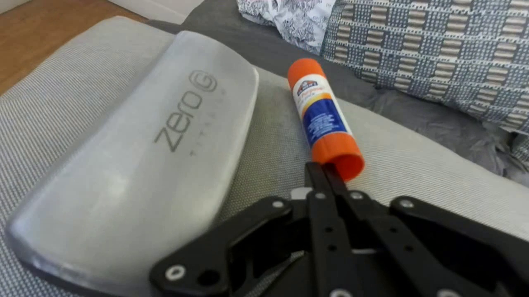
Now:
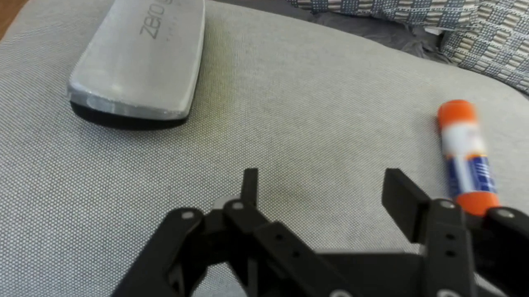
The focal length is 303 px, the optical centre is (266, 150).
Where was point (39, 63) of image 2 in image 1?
[28, 137]
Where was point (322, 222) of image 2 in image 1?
out of view
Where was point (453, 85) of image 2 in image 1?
out of view
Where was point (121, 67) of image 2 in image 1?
[104, 201]
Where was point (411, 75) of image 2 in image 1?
[506, 220]
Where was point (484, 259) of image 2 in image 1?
on the gripper
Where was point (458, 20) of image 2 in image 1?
out of view
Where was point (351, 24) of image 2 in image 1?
[417, 107]
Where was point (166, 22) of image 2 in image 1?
[198, 122]
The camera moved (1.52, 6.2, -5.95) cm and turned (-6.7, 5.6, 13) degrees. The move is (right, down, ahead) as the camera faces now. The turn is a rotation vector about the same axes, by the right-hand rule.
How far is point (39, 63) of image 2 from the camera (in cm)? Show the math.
In image 1: (28, 137)
Lens distortion: small
Corrected for the turn = (28, 137) rotated by (6.7, -5.6, -13) degrees = (-25, 161)
Disparity in y = 161 - 63 = 98 px
Pixels from centre = 161 - 150 = 11 px
Depth = (focal length * move down - pixels from centre * move ahead) / disparity = (303 * 6.2 - 11 * (-5.95)) / 98 = (1878.6 - (-65.45)) / 98 = 1944.05 / 98 = 19.8 cm
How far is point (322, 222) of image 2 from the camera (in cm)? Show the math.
In image 1: out of view, so can't triangulate
Depth by eye ≈ 18.8 cm
